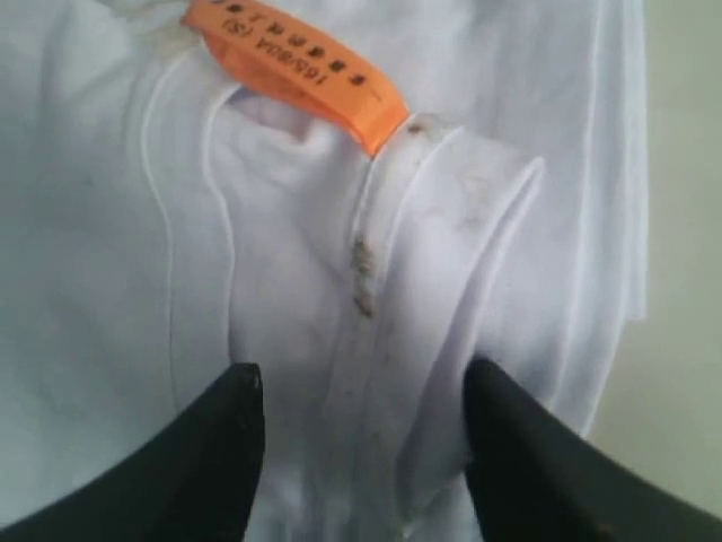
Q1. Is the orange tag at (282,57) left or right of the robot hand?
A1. left

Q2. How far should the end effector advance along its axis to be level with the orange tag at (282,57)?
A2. about 0.030 m

